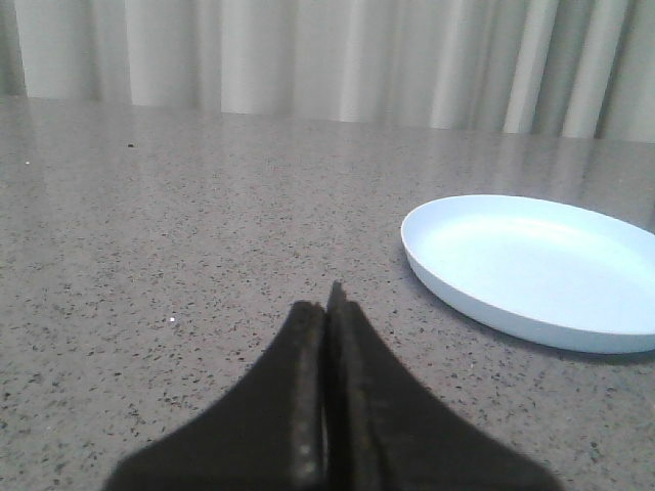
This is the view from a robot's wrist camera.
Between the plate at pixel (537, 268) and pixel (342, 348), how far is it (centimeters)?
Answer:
27.6
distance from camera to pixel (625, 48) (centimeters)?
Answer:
69.2
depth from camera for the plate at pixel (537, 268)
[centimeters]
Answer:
33.7
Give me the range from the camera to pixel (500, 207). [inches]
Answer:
15.8
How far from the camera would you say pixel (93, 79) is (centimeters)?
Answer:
75.5
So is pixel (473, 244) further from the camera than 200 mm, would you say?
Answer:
Yes.
